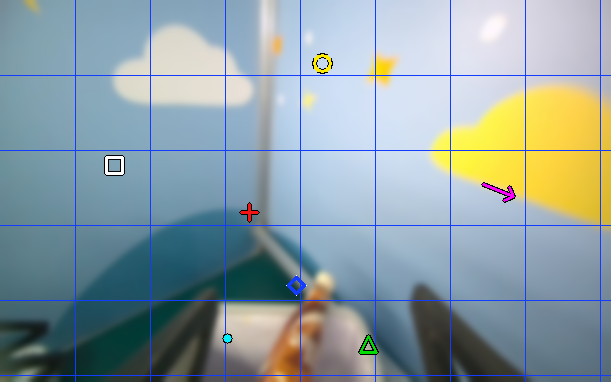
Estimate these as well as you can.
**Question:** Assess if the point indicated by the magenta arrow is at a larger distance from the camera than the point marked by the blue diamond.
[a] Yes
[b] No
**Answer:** b

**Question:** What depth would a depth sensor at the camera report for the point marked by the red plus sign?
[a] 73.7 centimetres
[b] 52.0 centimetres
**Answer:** a

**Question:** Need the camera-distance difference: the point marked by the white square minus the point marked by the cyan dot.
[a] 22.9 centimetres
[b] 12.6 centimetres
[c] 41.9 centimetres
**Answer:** b

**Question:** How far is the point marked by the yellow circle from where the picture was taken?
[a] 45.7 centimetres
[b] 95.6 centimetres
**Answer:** a

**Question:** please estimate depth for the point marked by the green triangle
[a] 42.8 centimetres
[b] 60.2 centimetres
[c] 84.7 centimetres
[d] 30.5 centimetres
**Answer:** d

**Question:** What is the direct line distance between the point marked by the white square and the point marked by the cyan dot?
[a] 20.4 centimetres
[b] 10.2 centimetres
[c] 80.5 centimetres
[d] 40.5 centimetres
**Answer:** d

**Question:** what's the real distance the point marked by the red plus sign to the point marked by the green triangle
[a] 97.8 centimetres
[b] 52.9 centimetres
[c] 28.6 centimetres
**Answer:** b

